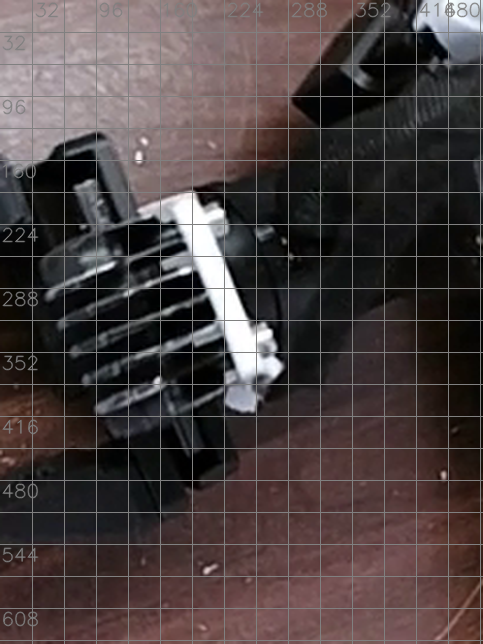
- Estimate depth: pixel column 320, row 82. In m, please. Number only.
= 0.265
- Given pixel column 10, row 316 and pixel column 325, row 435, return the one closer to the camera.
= pixel column 10, row 316
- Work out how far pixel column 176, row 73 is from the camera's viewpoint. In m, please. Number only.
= 0.313
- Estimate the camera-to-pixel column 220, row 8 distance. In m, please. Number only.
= 0.326
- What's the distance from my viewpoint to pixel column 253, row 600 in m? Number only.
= 0.301
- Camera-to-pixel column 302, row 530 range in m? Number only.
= 0.314
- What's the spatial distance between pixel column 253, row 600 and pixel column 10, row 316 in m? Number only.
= 0.145
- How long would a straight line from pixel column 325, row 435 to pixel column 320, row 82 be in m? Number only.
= 0.142
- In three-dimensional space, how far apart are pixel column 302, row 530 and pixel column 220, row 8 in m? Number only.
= 0.223
